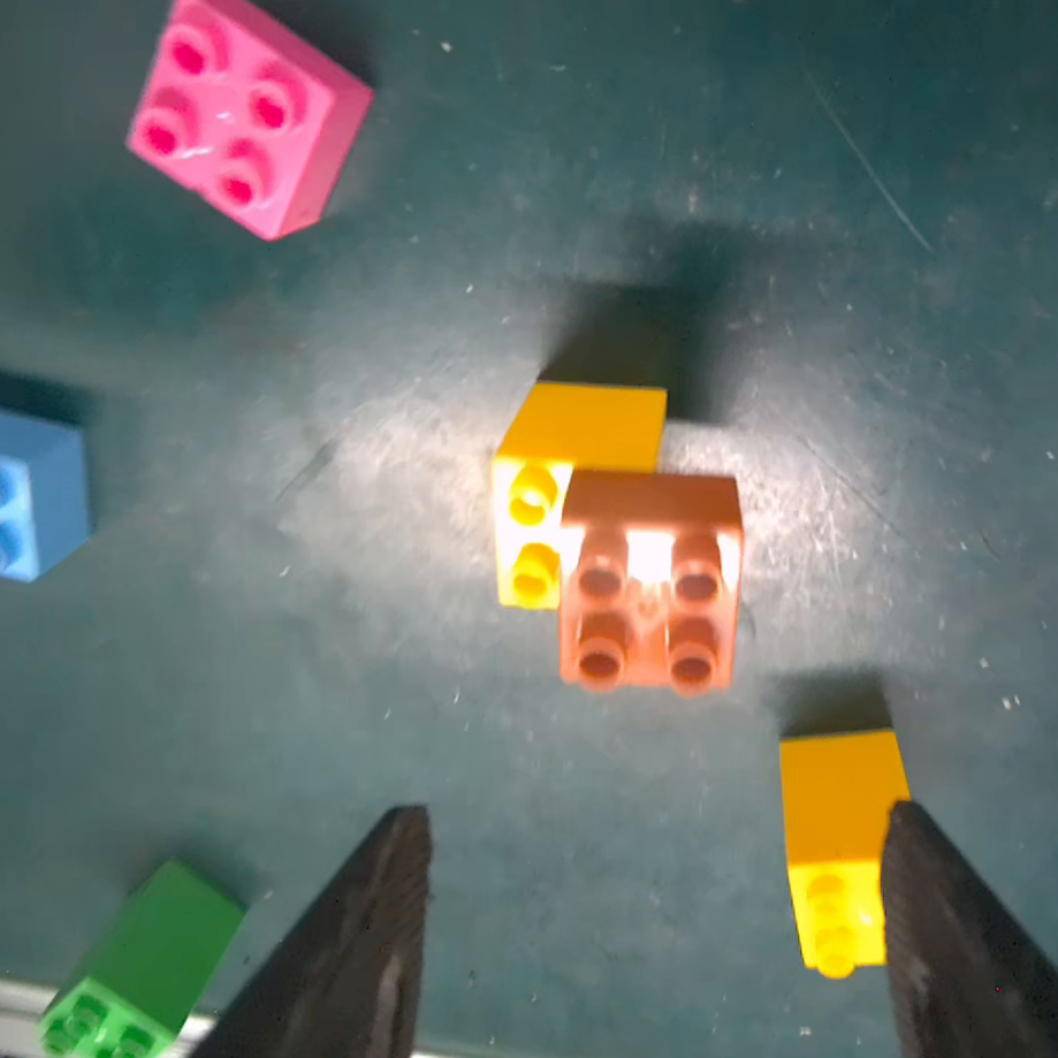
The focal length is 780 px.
If a printer prints this photo starting from its bottom edge, which of the green brick near (112,1024) or the orange brick near (649,530) gets printed first?
A: the orange brick
B: the green brick
B
If I'm looking into the lens and want the orange brick near (649,530) moved next to the pink brick near (250,107), do I move it to my left or right?
A: left
B: right
B
After releasing the yellow lego brick near (840,775), which way in the camera image should the wrist move to get to the green brick near (112,1024), left or right?
A: right
B: left
B
If the green brick near (112,1024) were packed so it is in the same image column as the orange brick near (649,530), would that mean pushing it left?
A: no
B: yes
A
Sorting by position in the frame with the highest in the image listed first, which of the yellow lego brick near (840,775) or the orange brick near (649,530) comes first?
A: the orange brick
B: the yellow lego brick
A
If a crop box centered on the yellow lego brick near (840,775) were slid until it was centered on the pink brick near (250,107), would it slide right or left?
A: right
B: left
B
